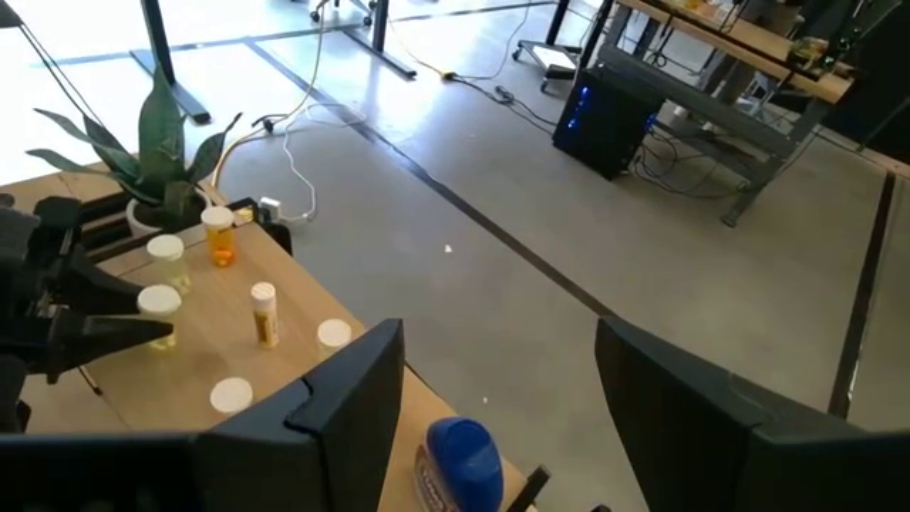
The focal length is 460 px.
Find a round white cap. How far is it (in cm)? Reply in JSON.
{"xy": [232, 391], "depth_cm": 32.0}
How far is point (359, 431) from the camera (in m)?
0.072
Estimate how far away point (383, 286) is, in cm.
180.0
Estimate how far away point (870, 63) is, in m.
3.488
